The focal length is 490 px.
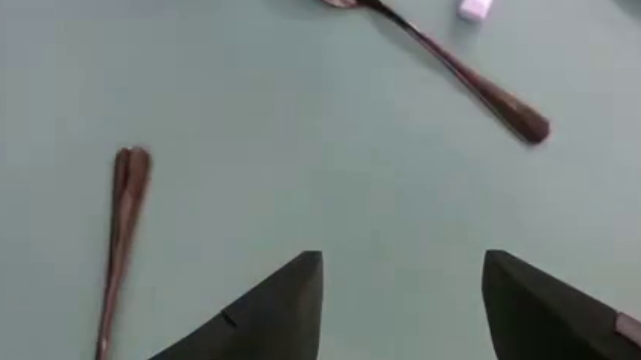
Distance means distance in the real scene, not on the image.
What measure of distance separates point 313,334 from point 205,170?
0.167 m

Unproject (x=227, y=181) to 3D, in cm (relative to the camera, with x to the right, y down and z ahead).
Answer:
(-4.4, 0.1, 24.5)

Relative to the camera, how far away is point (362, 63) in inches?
10.07

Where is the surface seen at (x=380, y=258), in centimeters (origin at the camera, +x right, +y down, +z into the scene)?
(2.9, 3.8, 23.5)

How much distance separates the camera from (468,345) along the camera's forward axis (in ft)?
0.740

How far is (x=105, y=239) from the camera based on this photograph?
0.242 meters

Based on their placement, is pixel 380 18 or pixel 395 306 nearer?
pixel 395 306

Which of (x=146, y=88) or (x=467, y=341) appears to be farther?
(x=146, y=88)

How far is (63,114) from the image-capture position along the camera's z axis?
0.255 m

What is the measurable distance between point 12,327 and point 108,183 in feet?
0.251

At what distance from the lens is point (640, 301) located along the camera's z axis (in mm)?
227

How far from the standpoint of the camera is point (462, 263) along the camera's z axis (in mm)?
234

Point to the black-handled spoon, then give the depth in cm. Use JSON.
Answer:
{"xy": [410, 29], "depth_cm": 25.8}

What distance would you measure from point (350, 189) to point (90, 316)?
133 mm

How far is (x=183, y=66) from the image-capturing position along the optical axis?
258 millimetres

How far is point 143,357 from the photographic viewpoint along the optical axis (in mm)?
230

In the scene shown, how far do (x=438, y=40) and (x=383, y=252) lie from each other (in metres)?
0.115
